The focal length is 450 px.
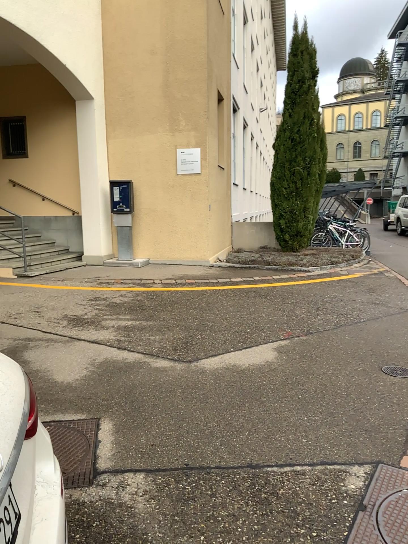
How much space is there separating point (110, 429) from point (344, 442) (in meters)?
1.50

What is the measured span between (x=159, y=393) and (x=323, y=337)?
2193 mm

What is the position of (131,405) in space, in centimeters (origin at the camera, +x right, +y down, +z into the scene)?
(-52, 102, 328)

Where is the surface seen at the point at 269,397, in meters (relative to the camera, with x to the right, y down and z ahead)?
(0.51, 1.00, 3.45)

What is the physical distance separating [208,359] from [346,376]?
4.16 ft

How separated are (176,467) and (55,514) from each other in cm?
108

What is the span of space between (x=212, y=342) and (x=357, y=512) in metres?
2.78

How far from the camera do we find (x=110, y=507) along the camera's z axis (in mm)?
2229

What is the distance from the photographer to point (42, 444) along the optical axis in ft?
5.71

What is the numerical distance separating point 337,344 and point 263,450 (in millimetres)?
2244

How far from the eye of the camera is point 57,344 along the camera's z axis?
186 inches

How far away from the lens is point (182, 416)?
3146mm

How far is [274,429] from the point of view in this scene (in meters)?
2.98

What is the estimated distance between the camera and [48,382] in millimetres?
3611

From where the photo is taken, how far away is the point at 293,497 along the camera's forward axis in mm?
2324

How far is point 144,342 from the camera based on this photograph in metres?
4.83

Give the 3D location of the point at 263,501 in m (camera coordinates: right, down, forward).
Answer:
(0.31, 1.19, 2.29)

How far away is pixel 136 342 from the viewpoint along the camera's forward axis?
4.82 metres
